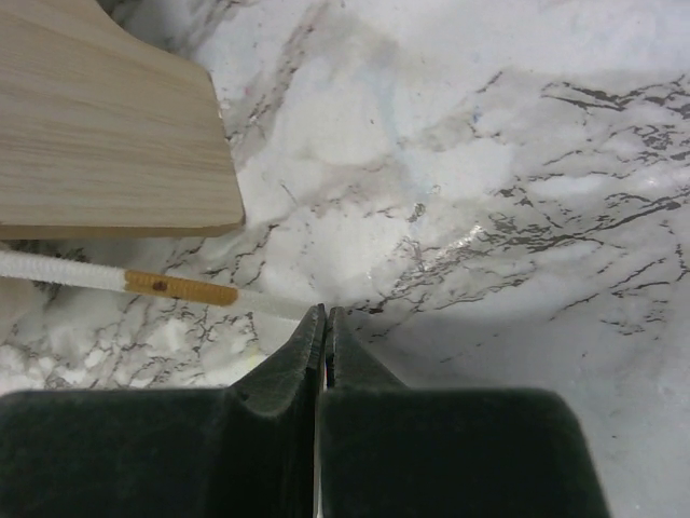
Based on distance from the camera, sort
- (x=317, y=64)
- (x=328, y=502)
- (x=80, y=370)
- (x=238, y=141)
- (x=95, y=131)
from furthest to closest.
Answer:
(x=80, y=370) > (x=238, y=141) > (x=317, y=64) > (x=95, y=131) > (x=328, y=502)

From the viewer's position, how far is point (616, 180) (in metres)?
0.108

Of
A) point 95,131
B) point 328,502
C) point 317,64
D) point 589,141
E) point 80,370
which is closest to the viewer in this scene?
point 328,502

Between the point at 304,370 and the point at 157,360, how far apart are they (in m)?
0.162

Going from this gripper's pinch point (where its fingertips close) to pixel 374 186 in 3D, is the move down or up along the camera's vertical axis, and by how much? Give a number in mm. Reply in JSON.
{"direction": "up", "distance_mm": 46}

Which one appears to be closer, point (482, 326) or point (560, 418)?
point (560, 418)

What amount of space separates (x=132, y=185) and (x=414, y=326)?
0.345 ft

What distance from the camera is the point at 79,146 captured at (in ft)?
0.420

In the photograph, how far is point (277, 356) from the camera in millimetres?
99

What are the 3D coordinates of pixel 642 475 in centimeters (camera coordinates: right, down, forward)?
(7.6, 5.5, 10.9)

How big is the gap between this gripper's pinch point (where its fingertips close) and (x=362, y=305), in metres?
0.012

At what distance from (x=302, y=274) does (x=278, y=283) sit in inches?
0.51

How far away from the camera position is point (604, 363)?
11.2 cm

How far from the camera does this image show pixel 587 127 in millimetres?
111

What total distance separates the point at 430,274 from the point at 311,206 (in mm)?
54

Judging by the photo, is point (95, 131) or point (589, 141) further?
point (95, 131)

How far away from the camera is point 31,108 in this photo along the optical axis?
0.120m

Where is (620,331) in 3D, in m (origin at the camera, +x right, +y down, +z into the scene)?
(0.071, 0.018, 0.109)

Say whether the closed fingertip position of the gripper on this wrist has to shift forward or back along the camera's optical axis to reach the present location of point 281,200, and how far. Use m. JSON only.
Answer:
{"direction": "forward", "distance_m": 0.020}

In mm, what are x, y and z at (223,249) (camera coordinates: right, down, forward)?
(-55, -5, 188)

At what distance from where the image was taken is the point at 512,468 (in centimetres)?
2.9

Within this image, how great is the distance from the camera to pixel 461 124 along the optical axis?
0.129 metres

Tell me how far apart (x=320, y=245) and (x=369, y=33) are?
76 mm

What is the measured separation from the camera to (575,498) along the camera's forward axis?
0.092 ft

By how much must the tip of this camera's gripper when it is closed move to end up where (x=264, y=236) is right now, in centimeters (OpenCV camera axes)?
(-2.9, -3.0, 2.6)

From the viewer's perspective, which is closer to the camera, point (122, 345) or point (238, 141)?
point (238, 141)

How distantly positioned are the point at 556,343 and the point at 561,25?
0.286 ft
